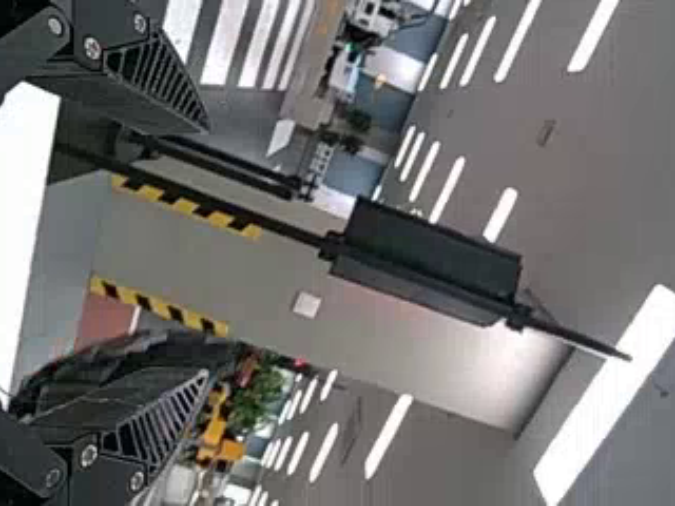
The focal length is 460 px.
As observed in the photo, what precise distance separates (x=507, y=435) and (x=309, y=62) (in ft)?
17.108

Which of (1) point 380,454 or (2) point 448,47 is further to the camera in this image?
(2) point 448,47

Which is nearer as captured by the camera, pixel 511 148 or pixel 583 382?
pixel 583 382

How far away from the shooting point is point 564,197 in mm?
3292

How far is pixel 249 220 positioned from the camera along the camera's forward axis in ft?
5.353

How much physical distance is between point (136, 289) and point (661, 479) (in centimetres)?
256.9

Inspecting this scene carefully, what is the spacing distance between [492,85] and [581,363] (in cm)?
485.7

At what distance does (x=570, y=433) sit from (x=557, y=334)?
94.5 cm

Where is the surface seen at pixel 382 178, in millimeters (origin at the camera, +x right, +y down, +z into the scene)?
(1060, -1721, 10447)

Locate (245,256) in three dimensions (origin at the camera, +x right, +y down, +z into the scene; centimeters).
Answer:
(-47.0, 1.6, 241.0)

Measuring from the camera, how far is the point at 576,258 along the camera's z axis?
2866 millimetres

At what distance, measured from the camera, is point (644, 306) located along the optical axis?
6.892 feet

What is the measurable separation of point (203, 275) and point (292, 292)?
47.0cm

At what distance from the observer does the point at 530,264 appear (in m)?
3.436

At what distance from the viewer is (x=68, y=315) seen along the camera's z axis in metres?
2.488

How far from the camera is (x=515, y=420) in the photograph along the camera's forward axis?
263.4 centimetres

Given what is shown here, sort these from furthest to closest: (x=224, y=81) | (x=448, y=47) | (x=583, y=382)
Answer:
(x=448, y=47) > (x=224, y=81) > (x=583, y=382)

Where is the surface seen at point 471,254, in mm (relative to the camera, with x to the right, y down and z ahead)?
(515, 4, 1719)

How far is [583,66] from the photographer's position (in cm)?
369.8

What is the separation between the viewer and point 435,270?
5.547ft

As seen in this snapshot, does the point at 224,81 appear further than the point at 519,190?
No

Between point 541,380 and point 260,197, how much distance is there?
1.904 m

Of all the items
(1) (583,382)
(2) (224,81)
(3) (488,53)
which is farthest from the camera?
(3) (488,53)
